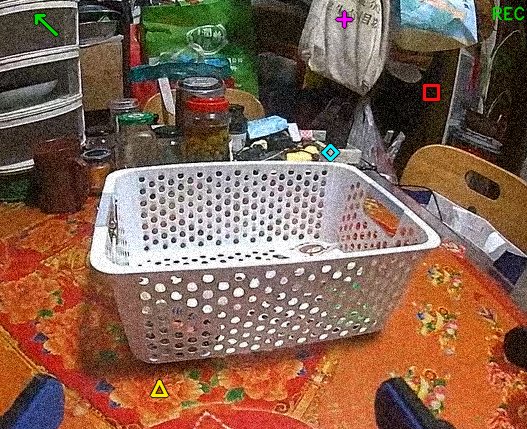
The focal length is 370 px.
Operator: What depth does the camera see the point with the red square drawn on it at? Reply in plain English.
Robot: It's roughly 47.4 inches from the lens.
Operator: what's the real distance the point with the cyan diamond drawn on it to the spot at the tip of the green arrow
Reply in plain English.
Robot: 26.6 inches
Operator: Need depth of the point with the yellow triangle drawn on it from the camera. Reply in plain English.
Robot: Roughly 11.3 inches.
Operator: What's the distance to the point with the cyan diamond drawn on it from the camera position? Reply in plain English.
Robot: I'd estimate 33.4 inches.
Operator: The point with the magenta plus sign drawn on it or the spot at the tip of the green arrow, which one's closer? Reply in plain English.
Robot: The spot at the tip of the green arrow.
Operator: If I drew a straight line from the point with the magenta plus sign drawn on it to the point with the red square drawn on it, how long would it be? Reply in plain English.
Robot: Roughly 20.5 inches.
